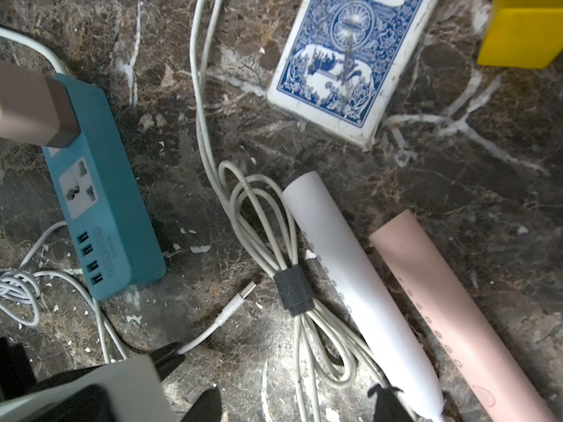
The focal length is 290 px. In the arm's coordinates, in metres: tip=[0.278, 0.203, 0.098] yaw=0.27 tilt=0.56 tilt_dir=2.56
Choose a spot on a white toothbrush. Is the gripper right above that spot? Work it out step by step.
White toothbrush: pixel (358, 287)
Spot straight below the gripper: (351, 320)
Offset right in the image: about 0.009 m
Offset up in the image: about 0.024 m
Image right, in the arm's axes = (cos(yaw), sin(yaw)) = (cos(0.27), sin(0.27)) = (0.964, 0.267)
Image up, in the arm's axes = (-sin(yaw), cos(yaw)) = (-0.267, 0.964)
Move = offset right * image right + offset up * image up = 0.009 * (0.964, 0.267) + 0.024 * (-0.267, 0.964) = (0.002, 0.026) m
Goal = tip + move = (0.278, 0.203) + (0.002, 0.026) = (0.280, 0.229) m
Distance to move = sqrt(0.002^2 + 0.026^2) = 0.026 m
Lined up (within 0.02 m)? 0.026 >= 0.02, so no
